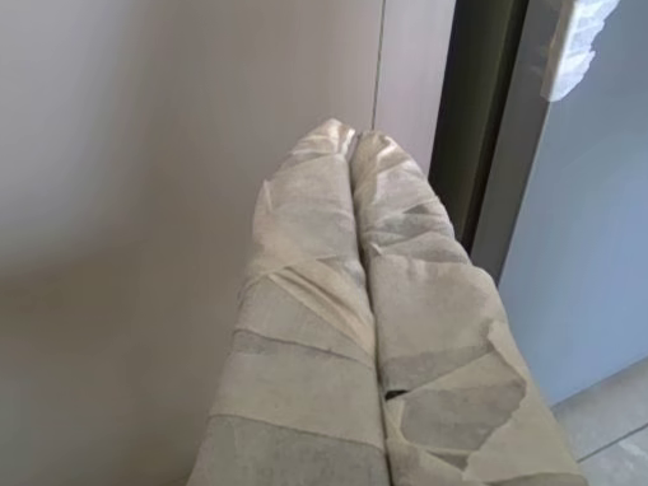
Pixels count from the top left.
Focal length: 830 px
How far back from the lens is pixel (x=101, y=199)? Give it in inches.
Approx. 23.9 inches
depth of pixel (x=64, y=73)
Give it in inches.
Approx. 20.4 inches
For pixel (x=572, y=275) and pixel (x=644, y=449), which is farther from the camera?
Pixel (x=644, y=449)
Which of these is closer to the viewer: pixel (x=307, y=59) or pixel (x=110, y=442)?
Pixel (x=307, y=59)
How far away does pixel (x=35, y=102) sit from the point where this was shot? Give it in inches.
Approx. 20.5 inches
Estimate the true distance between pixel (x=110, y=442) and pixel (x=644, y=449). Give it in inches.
Approx. 28.0 inches
